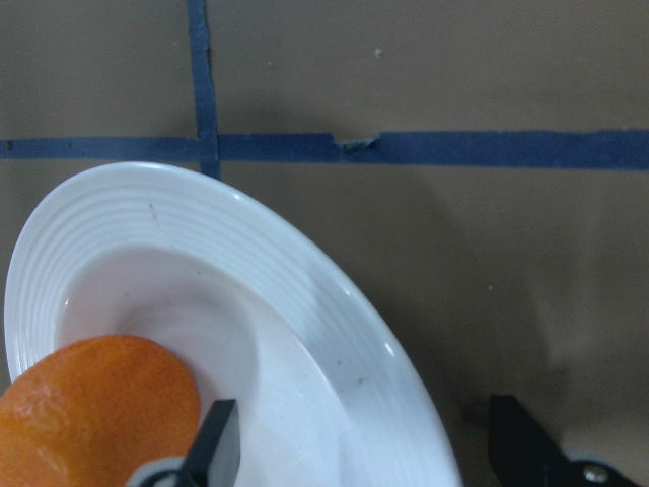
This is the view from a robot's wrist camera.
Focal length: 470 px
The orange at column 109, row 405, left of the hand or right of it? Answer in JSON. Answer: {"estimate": "left"}
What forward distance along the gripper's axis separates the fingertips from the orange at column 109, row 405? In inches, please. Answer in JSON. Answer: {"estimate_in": 0.3}
